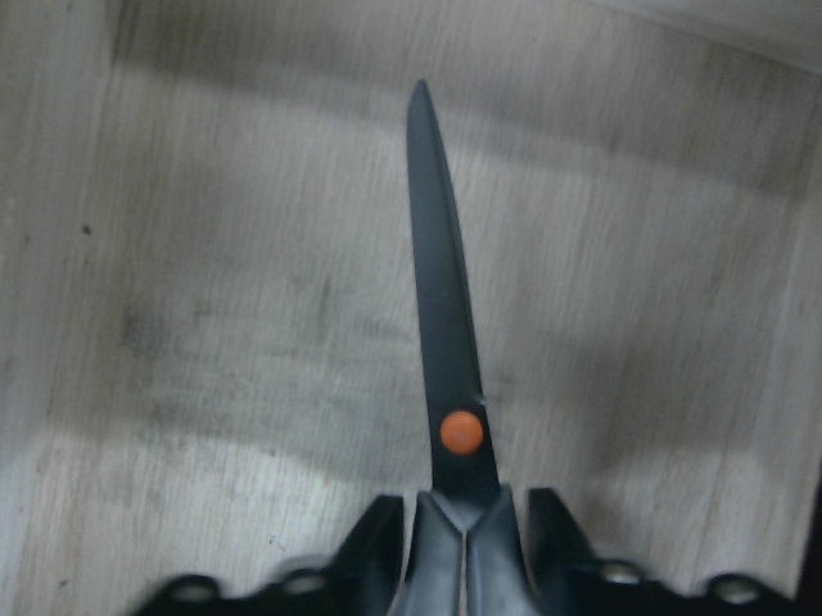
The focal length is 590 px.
fingertips to the blade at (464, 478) under 1.5 cm? True or false?
Answer:
false
does the scissors fall within 6 cm of gripper tips
True or false?
Answer:
true
